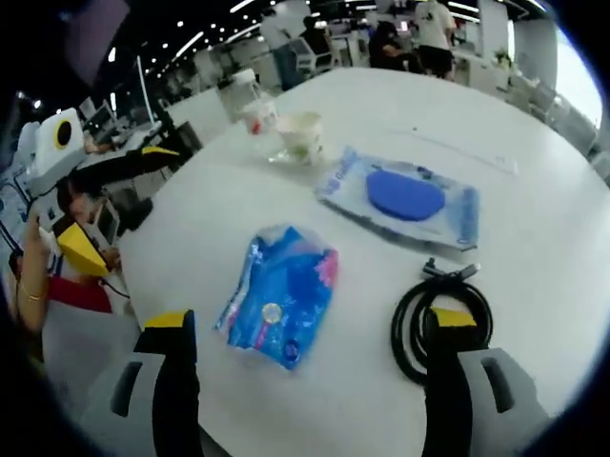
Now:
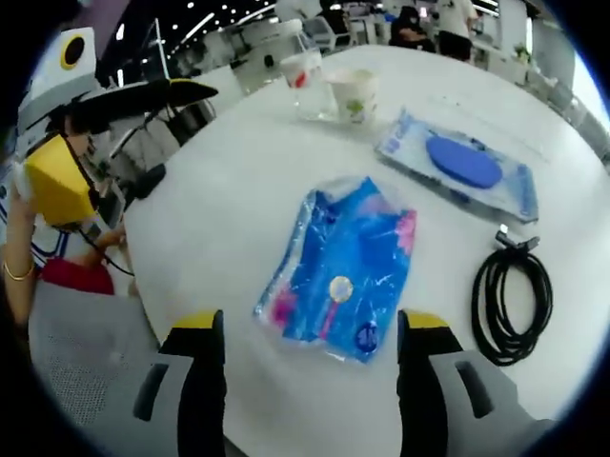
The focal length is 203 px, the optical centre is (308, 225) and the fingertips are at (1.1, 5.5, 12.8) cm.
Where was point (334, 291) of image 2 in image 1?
[265, 314]
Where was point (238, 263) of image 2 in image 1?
[206, 289]
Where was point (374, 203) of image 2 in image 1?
[299, 246]
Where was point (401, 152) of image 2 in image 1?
[340, 193]
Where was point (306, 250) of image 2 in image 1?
[251, 282]
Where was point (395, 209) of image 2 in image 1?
[318, 250]
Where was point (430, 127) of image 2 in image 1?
[374, 161]
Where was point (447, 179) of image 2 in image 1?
[379, 216]
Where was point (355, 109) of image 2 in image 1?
[302, 154]
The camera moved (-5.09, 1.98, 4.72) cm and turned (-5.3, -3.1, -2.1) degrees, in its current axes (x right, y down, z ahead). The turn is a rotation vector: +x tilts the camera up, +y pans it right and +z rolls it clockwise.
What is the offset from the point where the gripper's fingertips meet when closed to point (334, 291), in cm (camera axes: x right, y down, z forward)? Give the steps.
Match in image 1: (265, 314)
Lens distortion: too large to triangulate
Depth by eye ≈ 13.5 cm
Right of the camera ≈ 1.8 cm
Down from the camera ≈ 4.6 cm
From the fingertips = (right, down, depth) − fingertips = (1.8, 4.6, 13.5) − (1.1, 5.5, 12.8) = (0.7, -0.9, 0.7) cm
Between the fingers? maybe
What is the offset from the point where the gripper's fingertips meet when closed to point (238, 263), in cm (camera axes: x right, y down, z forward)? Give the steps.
Match in image 1: (206, 289)
Lens distortion: too large to triangulate
Depth by eye ≈ 19.2 cm
Right of the camera ≈ -7.0 cm
Down from the camera ≈ 3.8 cm
From the fingertips = (right, down, depth) − fingertips = (-7.0, 3.8, 19.2) − (1.1, 5.5, 12.8) = (-8.1, -1.7, 6.4) cm
Between the fingers? no
